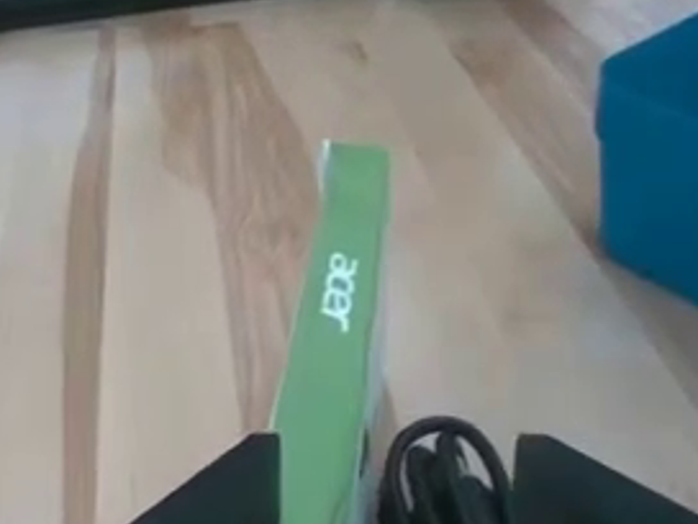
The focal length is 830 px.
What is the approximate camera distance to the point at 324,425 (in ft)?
0.442

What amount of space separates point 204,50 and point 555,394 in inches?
11.91

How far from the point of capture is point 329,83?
42.8cm

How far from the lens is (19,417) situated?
254 millimetres

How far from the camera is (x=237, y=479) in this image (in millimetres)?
88

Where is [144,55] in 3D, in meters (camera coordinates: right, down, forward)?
(-0.113, -0.114, 0.467)

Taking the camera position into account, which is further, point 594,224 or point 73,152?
point 73,152

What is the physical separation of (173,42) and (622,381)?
329mm

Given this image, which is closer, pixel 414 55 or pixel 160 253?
pixel 160 253

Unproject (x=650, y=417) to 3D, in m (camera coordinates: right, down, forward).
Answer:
(0.089, 0.046, 0.246)

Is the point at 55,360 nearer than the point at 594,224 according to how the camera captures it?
Yes

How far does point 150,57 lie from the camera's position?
1.522 ft

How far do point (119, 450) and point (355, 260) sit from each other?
11.5cm

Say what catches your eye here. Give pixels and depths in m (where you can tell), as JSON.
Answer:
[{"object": "green-edged white box", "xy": [332, 342], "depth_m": 0.150}, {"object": "black cable coil", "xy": [445, 507]}]

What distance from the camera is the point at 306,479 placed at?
126 mm

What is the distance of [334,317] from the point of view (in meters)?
0.156

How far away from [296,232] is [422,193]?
5.6 centimetres

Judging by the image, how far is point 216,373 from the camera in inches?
10.50
